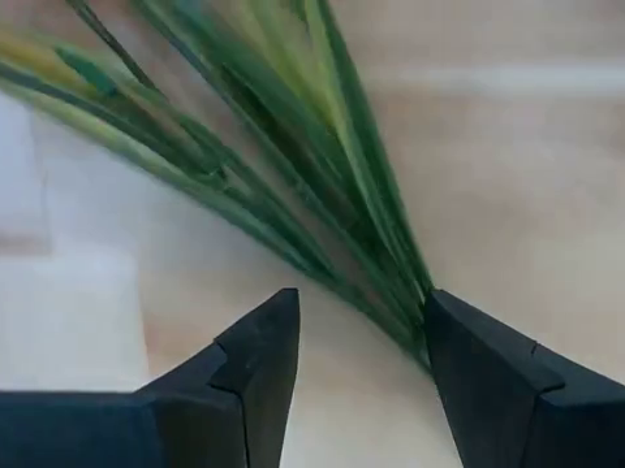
**is point [582, 323] nearer to camera compared to point [473, 317]**
No.

**What is the direct line distance between point [473, 317] and point [408, 180] (inches)?**
1.5 inches.

**Checking: how far is point [348, 168] from my camera right now (inches)?**
4.1 inches.

**Range to point [408, 180] (inches)?**
4.2 inches.

**At what distance from the camera does point [249, 161] appear (inches)?**
4.2 inches.

**Is point [518, 312] in excess of 2 inches from the lens?**
Yes.

**how about point [448, 105], is it farther than 7 inches from the camera**
No.

